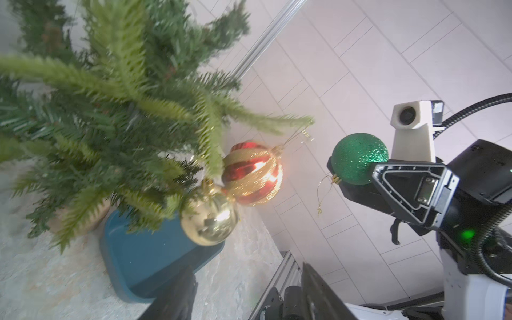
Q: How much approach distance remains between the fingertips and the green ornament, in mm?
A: 116 millimeters forward.
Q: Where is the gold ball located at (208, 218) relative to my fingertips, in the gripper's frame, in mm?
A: You'd move 37 millimeters left, 23 millimeters down and 60 millimeters forward.
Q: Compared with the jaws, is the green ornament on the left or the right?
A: Right, no doubt.
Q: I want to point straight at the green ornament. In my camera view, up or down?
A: Move the hand up.
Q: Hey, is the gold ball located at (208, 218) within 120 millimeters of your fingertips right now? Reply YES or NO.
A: YES.
